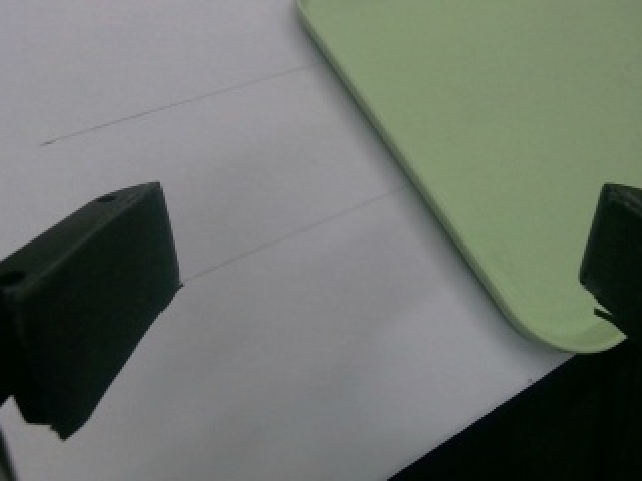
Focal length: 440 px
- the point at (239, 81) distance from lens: 22.6 cm.
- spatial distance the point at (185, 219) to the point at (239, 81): 8.3 cm.
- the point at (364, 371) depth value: 16.8 cm.
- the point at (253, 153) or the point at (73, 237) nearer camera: The point at (73, 237).
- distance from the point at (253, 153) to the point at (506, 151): 12.8 cm.
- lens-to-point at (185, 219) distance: 19.0 cm.
